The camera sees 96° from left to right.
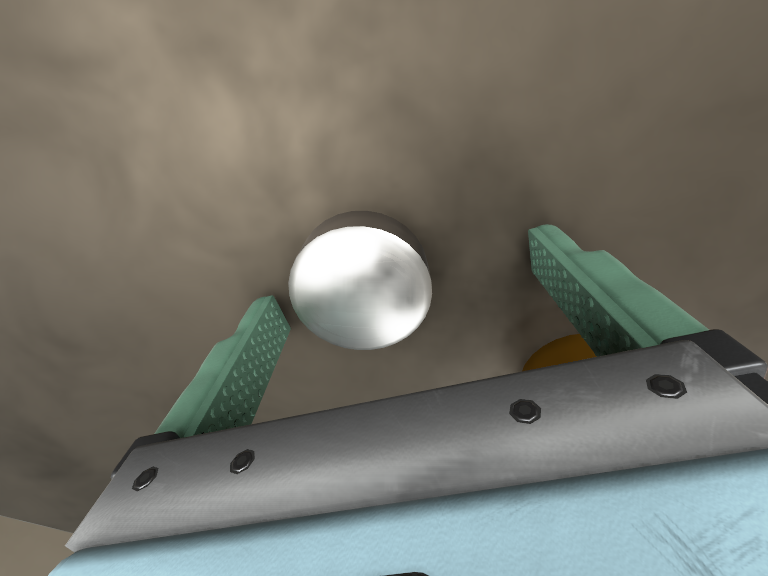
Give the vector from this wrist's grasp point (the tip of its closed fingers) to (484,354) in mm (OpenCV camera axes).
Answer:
(43, 35, 21)

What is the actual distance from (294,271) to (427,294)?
2.01 inches

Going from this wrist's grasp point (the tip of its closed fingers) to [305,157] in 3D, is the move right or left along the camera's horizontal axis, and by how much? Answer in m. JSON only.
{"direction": "left", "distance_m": 0.035}

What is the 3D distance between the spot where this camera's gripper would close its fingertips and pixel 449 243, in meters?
0.027

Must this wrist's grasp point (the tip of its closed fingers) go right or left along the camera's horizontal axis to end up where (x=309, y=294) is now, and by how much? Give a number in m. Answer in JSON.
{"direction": "left", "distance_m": 0.035}

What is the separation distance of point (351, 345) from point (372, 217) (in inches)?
2.12

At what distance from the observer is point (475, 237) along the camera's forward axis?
5.63 inches

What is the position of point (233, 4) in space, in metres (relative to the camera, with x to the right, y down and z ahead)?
(-0.046, -0.087, 0.107)

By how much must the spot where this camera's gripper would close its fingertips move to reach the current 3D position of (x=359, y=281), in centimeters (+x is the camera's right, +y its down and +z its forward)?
(-1.6, 0.0, -2.1)

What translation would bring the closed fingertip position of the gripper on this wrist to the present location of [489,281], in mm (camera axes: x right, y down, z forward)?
(40, -1, 0)

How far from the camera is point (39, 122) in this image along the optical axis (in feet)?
0.407

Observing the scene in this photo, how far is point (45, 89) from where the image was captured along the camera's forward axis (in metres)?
0.119

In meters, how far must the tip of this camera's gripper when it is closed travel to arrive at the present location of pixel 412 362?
0.048

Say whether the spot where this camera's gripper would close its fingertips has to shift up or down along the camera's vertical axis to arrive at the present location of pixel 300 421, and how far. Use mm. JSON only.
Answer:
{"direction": "down", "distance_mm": 28}

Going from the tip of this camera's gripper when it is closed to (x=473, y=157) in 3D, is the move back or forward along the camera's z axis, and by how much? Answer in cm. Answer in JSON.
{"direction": "back", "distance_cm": 2.5}

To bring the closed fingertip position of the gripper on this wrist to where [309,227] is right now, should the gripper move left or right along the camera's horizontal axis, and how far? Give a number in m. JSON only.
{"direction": "left", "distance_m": 0.037}

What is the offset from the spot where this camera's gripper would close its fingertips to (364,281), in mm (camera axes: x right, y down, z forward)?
(-14, 0, -21)

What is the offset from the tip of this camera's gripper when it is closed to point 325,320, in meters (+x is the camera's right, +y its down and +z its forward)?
(-0.030, 0.015, -0.012)

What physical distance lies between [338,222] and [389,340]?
5.2 centimetres

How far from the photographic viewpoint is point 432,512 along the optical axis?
46 millimetres
